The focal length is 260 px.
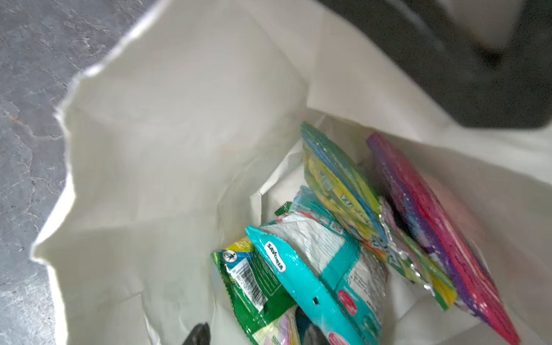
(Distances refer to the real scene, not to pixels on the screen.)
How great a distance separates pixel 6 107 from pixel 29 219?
0.488 ft

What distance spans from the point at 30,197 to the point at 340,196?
12.41 inches

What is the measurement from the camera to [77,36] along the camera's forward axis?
36.9 cm

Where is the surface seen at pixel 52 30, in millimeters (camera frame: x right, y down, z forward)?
(-327, -192, 363)

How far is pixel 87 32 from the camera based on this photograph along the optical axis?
1.235 feet

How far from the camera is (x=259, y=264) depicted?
0.642 ft

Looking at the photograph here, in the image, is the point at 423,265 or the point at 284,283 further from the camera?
the point at 284,283

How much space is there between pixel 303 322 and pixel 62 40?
1.531 feet

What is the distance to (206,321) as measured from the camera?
16.5cm

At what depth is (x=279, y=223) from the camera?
21.4 centimetres

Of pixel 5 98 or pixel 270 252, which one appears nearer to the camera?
pixel 270 252

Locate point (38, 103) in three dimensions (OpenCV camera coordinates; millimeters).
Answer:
(-298, -81, 305)

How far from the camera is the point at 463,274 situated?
142 mm

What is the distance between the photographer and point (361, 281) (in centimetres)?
20.9

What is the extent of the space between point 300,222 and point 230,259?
0.216 feet

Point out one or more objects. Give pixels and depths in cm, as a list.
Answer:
- flat purple-pink packet (437, 230): 14.4 cm
- crinkly green foil packet (252, 282): 18.9 cm
- yellow-green packet (338, 183): 16.8 cm
- glossy teal packet (318, 297): 17.7 cm

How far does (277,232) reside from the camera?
0.205 meters

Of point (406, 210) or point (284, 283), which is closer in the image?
point (406, 210)
